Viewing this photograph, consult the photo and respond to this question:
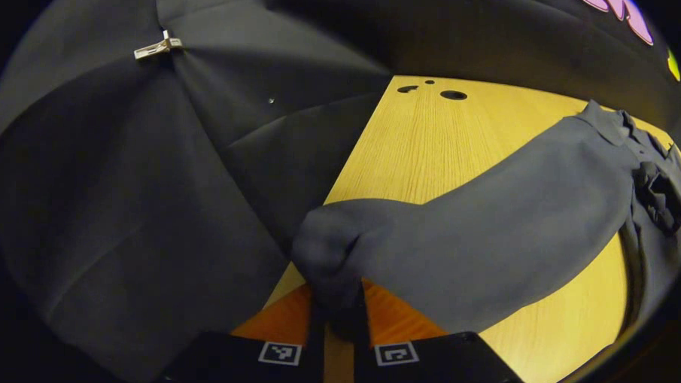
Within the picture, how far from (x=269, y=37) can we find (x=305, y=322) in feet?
1.79

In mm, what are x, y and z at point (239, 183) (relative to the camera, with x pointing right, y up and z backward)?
(-228, 19, -513)

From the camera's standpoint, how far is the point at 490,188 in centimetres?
19.2

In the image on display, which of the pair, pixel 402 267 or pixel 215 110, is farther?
pixel 215 110

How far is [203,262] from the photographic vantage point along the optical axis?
1.523 feet

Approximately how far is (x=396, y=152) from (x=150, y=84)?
0.46 m

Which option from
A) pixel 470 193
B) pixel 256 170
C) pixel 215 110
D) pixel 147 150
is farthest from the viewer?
pixel 256 170

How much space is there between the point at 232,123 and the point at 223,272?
15.46 inches

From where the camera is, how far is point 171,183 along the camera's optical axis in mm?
389

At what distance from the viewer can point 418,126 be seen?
33.5 centimetres

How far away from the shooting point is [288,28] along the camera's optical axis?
15.64 inches

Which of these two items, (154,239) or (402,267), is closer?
(402,267)

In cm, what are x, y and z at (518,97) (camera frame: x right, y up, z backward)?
(36.3, 20.7, -35.3)

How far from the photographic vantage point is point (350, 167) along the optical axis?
0.950 ft

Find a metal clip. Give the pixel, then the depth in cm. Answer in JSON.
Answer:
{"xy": [156, 47], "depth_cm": 26.8}

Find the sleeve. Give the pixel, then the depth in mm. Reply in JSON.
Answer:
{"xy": [506, 229], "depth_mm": 158}

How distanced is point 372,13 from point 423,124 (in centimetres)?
30.2

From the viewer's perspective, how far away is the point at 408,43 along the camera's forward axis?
41.6 centimetres

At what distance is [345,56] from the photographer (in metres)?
0.46
